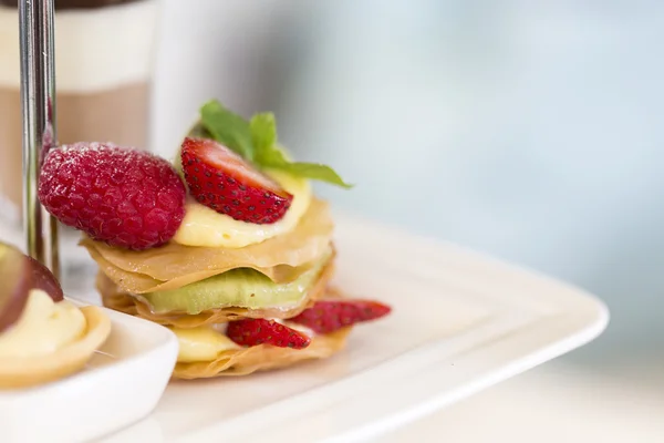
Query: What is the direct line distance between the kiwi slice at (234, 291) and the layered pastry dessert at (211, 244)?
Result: 0.4 inches
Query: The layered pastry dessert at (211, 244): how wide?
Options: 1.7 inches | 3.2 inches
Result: 1.7 inches
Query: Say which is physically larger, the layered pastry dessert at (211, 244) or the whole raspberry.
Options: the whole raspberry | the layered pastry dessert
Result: the layered pastry dessert
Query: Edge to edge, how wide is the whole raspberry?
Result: 0.7 inches
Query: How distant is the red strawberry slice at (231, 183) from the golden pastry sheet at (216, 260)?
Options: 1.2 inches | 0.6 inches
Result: 0.6 inches
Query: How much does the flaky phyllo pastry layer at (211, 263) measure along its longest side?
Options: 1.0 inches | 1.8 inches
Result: 1.8 inches
